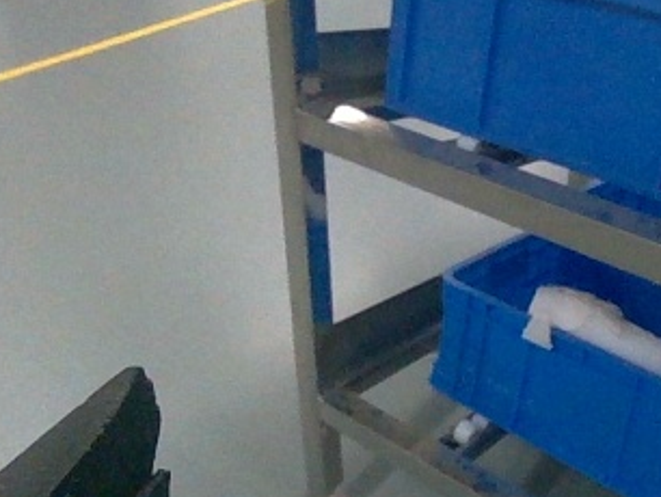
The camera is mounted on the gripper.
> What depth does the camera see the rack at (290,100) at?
0.917 m.
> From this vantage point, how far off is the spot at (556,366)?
0.988 m.
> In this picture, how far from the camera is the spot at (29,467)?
0.086 m.
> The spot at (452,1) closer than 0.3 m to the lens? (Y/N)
N.
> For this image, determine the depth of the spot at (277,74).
0.915 m.
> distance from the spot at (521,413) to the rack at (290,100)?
0.465 m.
